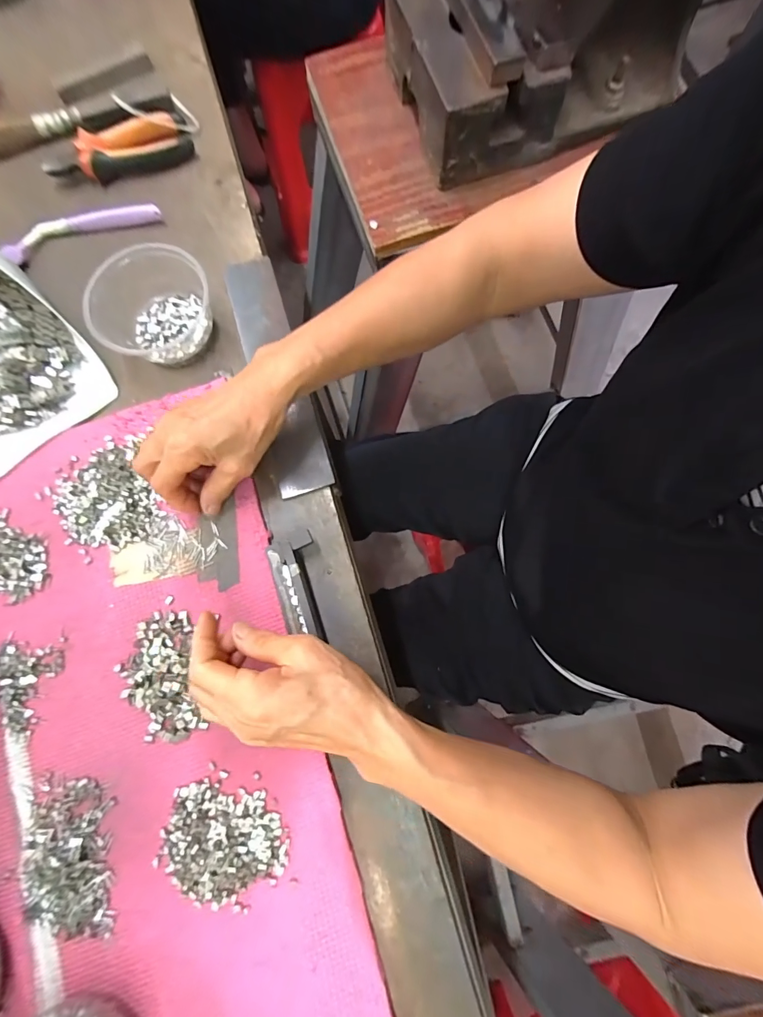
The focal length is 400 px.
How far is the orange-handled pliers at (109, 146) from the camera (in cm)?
42.3
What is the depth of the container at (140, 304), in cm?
36.9
